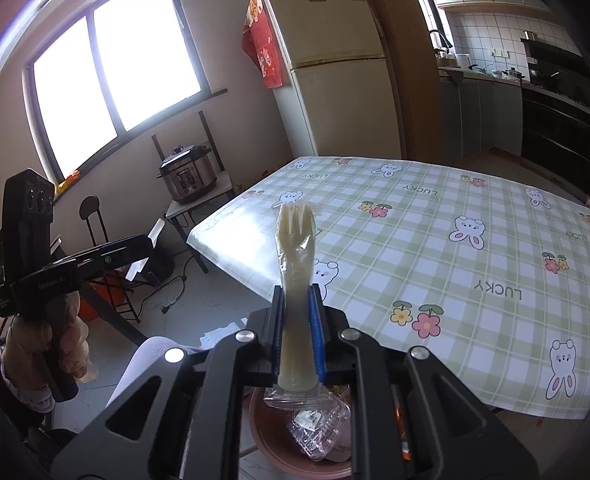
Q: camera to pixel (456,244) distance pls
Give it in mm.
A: around 337 millimetres
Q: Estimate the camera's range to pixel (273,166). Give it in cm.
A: around 152.2 centimetres
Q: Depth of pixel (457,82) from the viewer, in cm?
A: around 93.3 centimetres
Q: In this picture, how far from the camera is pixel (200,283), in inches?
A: around 48.8 inches
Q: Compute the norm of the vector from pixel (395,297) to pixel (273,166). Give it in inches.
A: around 54.3 inches
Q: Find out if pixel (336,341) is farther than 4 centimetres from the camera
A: yep
